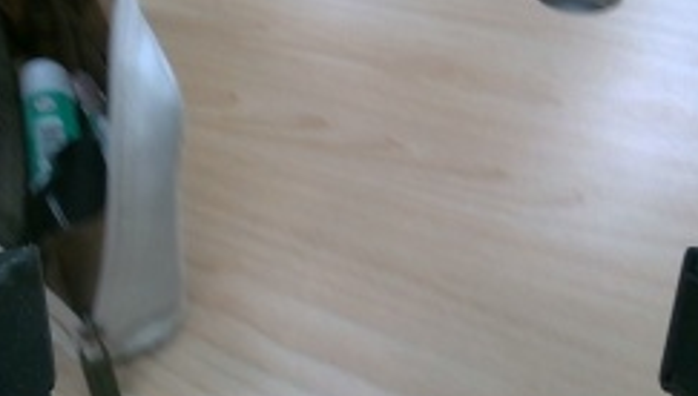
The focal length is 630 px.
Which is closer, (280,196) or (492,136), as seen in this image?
(280,196)

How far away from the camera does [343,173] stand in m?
0.278

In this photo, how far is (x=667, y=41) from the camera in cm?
34.1

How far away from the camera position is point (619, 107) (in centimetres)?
30.5

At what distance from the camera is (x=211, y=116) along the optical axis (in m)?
0.306

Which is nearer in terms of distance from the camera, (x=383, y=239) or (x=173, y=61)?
(x=383, y=239)

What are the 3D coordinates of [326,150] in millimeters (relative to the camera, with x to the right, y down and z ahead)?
(-11, -21, 288)

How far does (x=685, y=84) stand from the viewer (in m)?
0.316

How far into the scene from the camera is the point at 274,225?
25.8cm

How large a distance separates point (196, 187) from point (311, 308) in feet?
0.269

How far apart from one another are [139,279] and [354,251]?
3.51 inches

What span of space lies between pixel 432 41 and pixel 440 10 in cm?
3.3

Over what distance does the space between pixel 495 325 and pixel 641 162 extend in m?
0.111

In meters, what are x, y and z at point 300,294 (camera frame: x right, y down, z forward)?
(-0.019, 0.037, 0.235)

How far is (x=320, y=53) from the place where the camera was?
0.340 meters

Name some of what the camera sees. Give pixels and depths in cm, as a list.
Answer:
- unzipped white pouch [4,121]: 23.8 cm

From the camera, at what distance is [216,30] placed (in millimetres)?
357
